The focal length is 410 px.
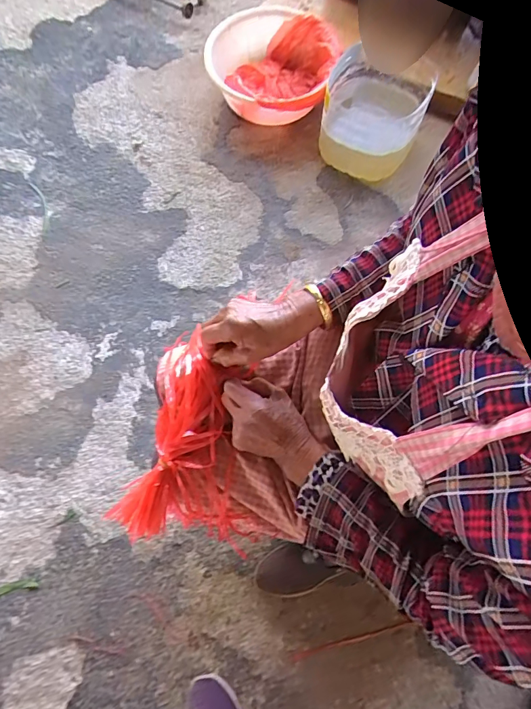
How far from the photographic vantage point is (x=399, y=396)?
1.179 ft

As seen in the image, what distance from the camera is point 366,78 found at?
3.597 feet

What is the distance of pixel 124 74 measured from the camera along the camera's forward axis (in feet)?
4.10

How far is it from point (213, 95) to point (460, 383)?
1274mm

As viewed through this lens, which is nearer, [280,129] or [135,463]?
[135,463]

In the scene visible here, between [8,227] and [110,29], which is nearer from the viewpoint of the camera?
[8,227]

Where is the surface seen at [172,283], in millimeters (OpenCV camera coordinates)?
(-237, -180, 1041)

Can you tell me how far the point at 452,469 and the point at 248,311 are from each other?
285 mm

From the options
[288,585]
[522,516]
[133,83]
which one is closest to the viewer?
[522,516]

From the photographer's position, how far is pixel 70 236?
3.548ft

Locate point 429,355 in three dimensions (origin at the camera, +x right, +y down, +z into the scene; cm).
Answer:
(11.8, 0.1, 29.5)

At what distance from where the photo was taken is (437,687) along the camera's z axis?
758mm

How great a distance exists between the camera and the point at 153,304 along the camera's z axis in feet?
3.35

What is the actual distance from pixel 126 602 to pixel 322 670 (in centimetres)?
39.9

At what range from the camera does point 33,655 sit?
78.9 centimetres

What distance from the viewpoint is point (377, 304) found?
14.26 inches

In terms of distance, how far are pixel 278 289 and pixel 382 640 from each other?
776 millimetres

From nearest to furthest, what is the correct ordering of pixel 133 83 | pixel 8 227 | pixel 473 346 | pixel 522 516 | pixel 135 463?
pixel 522 516
pixel 473 346
pixel 135 463
pixel 8 227
pixel 133 83

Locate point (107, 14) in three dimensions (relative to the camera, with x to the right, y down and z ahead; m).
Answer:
(-0.515, -1.107, 1.334)

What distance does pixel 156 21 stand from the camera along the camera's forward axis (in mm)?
1300

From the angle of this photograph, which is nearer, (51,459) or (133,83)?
(51,459)

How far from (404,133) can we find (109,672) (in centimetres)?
131.5

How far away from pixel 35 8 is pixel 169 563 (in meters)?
1.71
